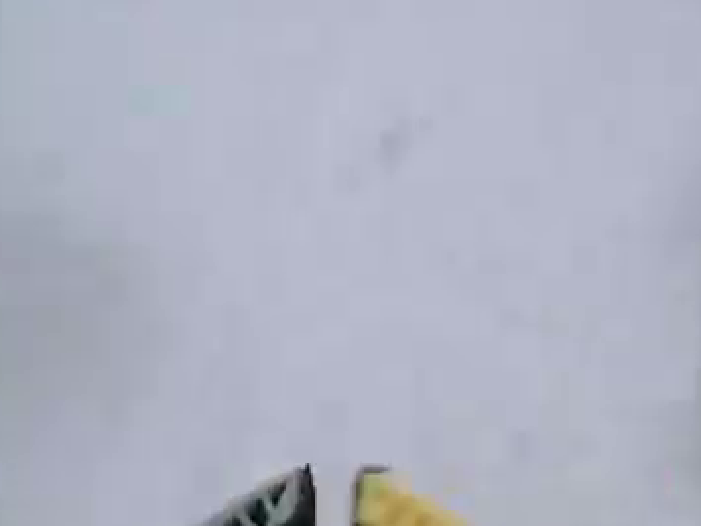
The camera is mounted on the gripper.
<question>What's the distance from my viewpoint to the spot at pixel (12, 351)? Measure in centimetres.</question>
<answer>25.7 cm.</answer>
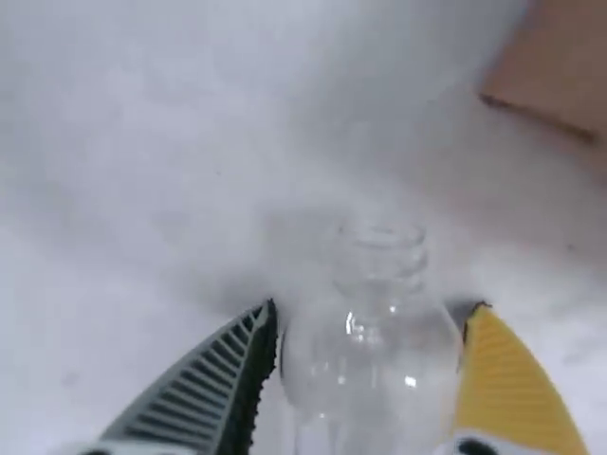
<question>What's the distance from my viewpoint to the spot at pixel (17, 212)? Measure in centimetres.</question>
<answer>11.3 cm.</answer>
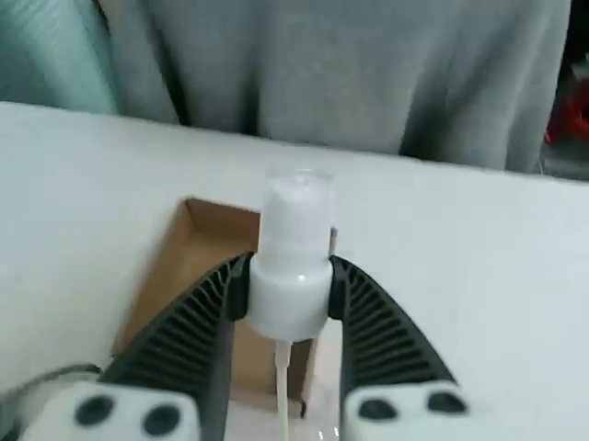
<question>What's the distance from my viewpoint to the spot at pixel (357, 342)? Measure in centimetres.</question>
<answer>9.8 cm.</answer>
